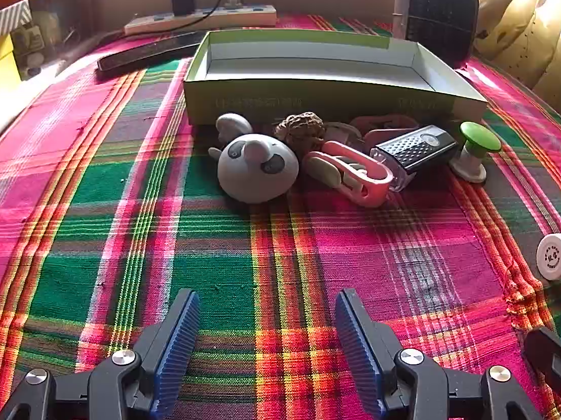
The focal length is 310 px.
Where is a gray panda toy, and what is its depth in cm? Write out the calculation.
Position in the image: (257, 169)
Edge pixels: (227, 194), (265, 135)
Size in the image = sqrt((265 - 227)**2 + (194 - 135)**2) = 70 px
True size ~ 3.6 cm
Depth = focal length * true size / size in the image = 310 * 3.6 / 70 = 15.9 cm
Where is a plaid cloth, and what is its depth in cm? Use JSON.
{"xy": [146, 238], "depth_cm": 14.7}
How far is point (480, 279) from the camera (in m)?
0.130
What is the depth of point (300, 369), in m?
0.106
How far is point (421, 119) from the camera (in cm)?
20.8
